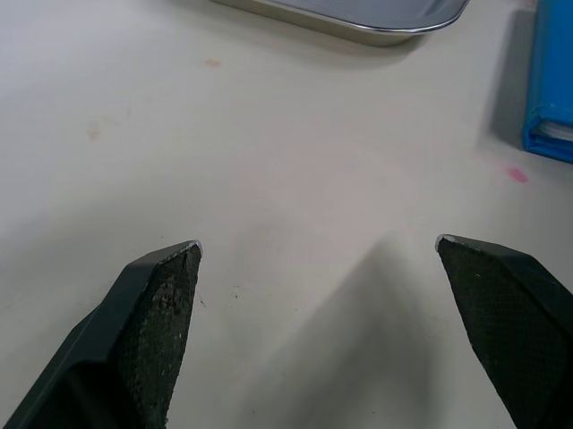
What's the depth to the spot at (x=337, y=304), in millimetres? About 118 mm
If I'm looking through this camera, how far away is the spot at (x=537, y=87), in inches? About 6.6 in
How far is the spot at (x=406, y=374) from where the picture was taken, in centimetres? About 10.6 cm
